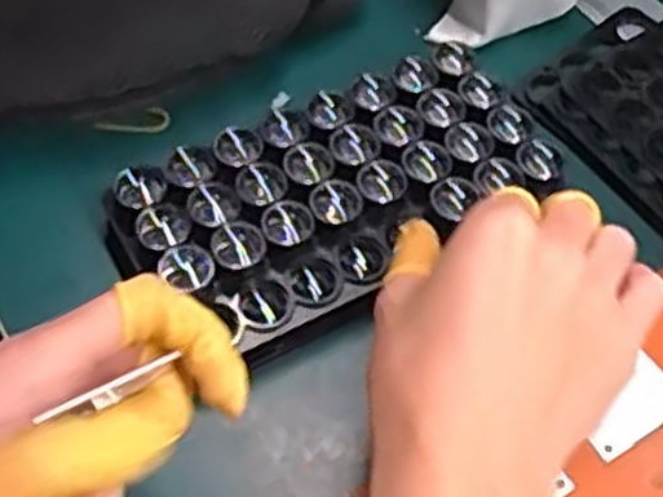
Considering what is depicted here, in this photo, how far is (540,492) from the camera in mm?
300

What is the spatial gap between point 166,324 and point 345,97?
0.642 feet

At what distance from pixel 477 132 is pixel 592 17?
5.46 inches

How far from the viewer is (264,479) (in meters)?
0.40

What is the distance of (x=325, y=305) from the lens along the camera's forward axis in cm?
42.7

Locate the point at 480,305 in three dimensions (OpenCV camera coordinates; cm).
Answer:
(4.7, 1.8, 32.0)

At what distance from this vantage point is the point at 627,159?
484 mm

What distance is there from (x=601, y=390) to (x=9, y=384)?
184 mm

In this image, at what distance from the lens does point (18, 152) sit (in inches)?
18.03

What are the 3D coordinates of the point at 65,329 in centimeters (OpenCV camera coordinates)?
(-7.5, 2.3, 28.7)

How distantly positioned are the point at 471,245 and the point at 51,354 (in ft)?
0.45

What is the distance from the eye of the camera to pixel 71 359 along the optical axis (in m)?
0.28

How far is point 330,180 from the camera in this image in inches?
17.33

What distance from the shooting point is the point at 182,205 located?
430 millimetres

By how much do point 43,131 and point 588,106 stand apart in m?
0.26

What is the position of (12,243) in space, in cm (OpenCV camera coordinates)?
(-15.1, -0.3, 47.9)

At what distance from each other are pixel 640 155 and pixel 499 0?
106 mm

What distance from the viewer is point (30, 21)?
49.1 centimetres
